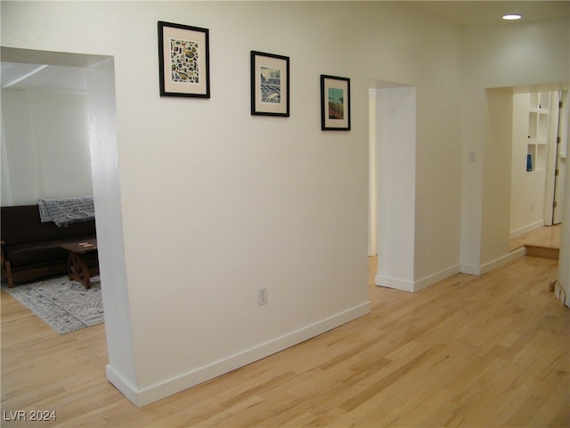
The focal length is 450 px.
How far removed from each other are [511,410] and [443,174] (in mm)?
2666

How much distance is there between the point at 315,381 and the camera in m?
2.69

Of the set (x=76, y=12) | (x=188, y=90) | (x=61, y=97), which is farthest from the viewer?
(x=61, y=97)

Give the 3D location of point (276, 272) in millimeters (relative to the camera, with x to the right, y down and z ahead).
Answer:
(-57, 392, 3047)

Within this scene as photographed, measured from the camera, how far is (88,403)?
8.27ft

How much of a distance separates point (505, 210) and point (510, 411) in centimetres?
335

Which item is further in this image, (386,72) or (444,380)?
(386,72)

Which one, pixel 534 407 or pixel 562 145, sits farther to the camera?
pixel 562 145

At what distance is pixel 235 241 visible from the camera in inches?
109

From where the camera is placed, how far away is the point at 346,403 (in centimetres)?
245

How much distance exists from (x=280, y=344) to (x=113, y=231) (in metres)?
1.37

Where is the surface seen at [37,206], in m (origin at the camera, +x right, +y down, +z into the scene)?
(-3.07, -0.09, 5.63)

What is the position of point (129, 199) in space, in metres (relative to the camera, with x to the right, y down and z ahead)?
(-0.79, -0.08, 2.32)

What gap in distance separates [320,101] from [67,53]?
5.50 feet

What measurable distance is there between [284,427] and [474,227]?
3.40 meters

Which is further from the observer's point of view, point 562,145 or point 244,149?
point 562,145

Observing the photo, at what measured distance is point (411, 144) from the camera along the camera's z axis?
416cm

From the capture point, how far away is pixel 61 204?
5.80 meters

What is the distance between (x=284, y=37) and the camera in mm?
2945

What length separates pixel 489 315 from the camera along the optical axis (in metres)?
3.69

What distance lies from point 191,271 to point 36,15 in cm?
145

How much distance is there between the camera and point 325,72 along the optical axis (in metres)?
3.23

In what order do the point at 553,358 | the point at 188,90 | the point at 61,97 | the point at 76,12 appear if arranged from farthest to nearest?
the point at 61,97
the point at 553,358
the point at 188,90
the point at 76,12
